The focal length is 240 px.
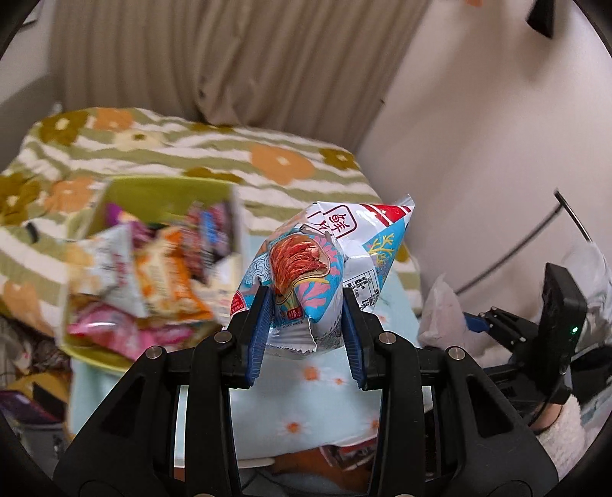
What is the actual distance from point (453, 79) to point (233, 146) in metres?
1.130

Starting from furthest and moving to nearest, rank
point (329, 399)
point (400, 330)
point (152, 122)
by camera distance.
point (152, 122)
point (400, 330)
point (329, 399)

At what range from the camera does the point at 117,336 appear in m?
0.206

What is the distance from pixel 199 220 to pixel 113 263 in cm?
15.4

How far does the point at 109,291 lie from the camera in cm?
19.3

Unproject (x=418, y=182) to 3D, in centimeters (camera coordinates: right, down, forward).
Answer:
(57.1, -27.0, 107.1)

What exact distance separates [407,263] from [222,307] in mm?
812

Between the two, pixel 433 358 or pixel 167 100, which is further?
pixel 167 100

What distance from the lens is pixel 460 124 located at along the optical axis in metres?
0.811

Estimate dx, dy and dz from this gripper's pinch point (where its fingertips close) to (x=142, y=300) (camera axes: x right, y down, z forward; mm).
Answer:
(-197, 44, 99)

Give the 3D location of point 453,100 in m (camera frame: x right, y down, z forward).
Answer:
(0.705, -0.645, 0.823)

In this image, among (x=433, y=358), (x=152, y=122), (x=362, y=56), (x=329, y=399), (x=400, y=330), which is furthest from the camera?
(x=362, y=56)

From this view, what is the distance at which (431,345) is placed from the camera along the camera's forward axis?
18.7 cm

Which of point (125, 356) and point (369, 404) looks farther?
point (369, 404)

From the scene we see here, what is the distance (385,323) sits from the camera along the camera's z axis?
1.555 ft

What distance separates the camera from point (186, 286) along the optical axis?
0.864 ft

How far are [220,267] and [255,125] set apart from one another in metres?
1.245

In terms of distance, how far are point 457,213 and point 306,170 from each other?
2.325ft

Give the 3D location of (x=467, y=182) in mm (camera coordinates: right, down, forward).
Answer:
(686, -227, 807)

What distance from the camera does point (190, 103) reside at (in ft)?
3.655

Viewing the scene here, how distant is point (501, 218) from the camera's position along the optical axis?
0.661 metres

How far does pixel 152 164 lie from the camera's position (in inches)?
30.88

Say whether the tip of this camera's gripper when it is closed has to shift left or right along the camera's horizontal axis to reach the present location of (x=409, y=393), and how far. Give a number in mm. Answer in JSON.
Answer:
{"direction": "right", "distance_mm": 28}

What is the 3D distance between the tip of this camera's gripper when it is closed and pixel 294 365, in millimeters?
293

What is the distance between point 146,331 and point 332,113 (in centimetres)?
154.1

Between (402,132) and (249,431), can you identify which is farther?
(402,132)

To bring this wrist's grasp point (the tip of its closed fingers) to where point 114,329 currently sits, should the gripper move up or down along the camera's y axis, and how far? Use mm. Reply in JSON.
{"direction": "down", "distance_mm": 83}
